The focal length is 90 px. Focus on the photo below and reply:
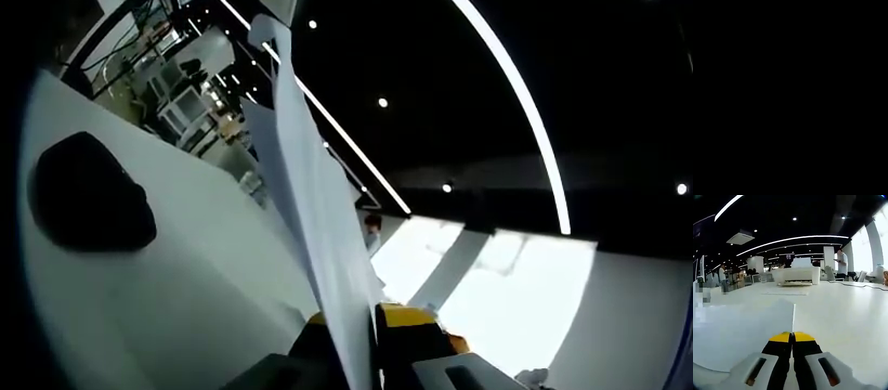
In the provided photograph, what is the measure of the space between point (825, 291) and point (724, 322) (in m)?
0.489

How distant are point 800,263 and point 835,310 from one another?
0.806 metres

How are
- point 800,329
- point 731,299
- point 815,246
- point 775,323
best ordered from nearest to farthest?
point 800,329
point 775,323
point 731,299
point 815,246

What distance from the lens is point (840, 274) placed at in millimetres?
2228

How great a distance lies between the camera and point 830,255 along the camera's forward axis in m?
4.654

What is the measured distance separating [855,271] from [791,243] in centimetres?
392.4

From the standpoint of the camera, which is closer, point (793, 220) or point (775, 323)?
point (775, 323)

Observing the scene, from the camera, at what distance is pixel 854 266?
10.013 ft

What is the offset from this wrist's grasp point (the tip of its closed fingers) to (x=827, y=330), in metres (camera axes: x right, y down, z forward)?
(0.061, 0.020, 0.022)

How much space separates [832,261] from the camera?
468.4cm

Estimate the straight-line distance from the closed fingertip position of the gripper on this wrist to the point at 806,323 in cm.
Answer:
6.3

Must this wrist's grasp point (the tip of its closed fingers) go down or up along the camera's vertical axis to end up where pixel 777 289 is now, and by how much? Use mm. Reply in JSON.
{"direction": "up", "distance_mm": 75}

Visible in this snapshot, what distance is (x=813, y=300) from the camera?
328mm

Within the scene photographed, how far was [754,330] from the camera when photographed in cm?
16.6

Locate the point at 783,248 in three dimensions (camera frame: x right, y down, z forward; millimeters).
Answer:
(-458, -2955, 5264)

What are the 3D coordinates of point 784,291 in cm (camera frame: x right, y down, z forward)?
(-3.9, -0.9, 53.5)

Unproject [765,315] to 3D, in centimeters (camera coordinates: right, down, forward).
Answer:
(-7.1, 6.7, 23.4)

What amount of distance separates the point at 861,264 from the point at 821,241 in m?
2.769

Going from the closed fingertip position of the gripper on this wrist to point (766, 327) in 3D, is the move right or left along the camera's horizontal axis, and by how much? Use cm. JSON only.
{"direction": "left", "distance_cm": 6.7}

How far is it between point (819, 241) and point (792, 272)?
4.784 metres

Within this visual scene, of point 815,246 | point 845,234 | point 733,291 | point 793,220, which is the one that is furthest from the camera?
point 815,246

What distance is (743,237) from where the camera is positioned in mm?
2432

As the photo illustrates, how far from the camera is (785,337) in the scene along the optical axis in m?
0.089

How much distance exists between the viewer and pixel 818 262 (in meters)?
4.994

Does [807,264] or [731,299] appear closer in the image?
[731,299]

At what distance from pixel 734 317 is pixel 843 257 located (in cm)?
277.8
